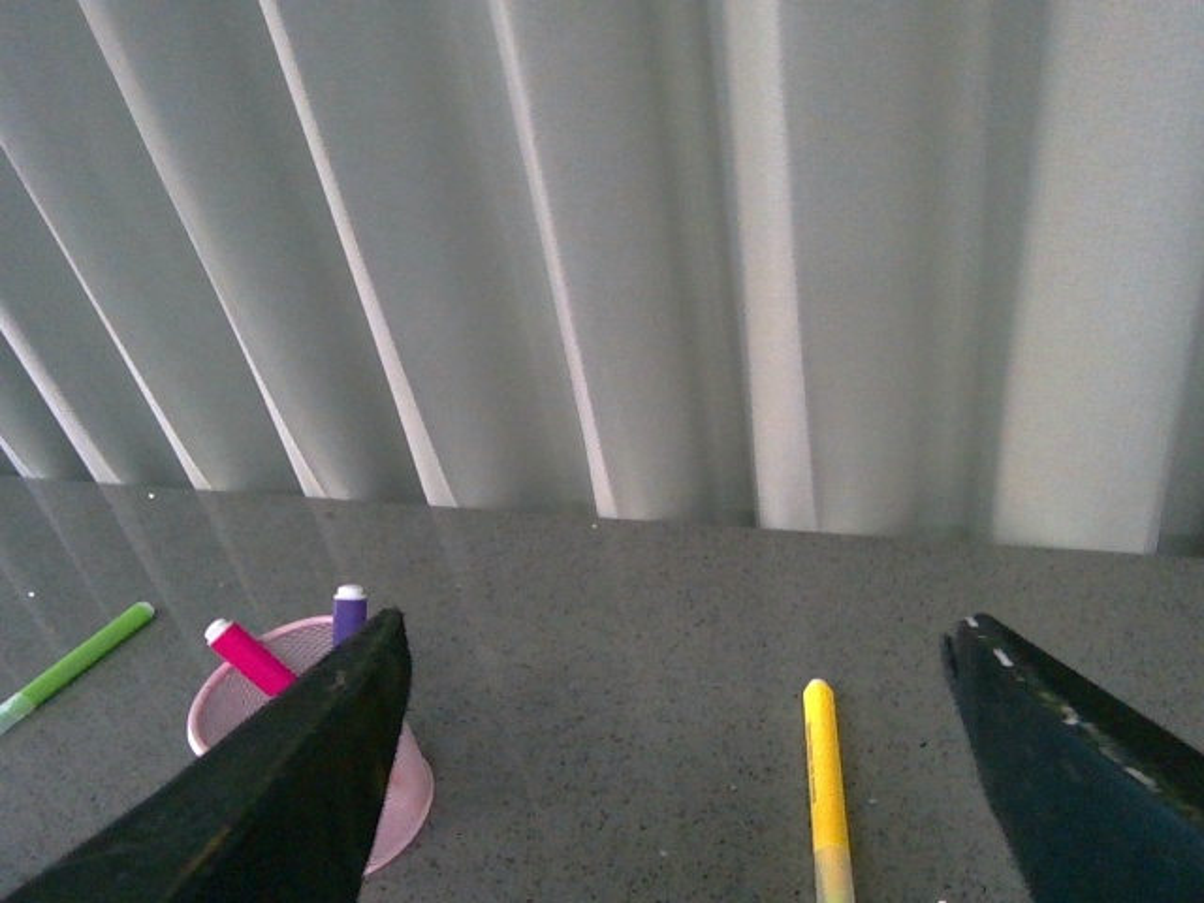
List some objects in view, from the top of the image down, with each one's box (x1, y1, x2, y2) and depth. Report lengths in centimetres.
- green marker: [0, 602, 154, 734], 53.7 cm
- pink cup: [186, 615, 435, 875], 35.7 cm
- pink marker: [205, 619, 295, 696], 35.4 cm
- yellow marker: [803, 679, 854, 903], 33.5 cm

